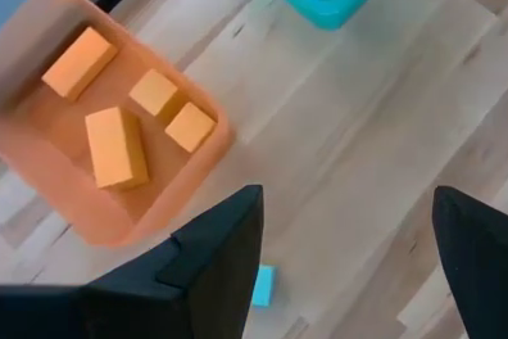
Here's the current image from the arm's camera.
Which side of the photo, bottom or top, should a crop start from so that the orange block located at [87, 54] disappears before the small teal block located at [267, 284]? Top.
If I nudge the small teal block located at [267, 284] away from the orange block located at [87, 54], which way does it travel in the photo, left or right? Right.
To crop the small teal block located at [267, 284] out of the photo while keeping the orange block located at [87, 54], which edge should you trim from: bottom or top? Bottom.
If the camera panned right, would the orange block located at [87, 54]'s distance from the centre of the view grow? Yes.
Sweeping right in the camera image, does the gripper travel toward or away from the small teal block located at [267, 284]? Away from.
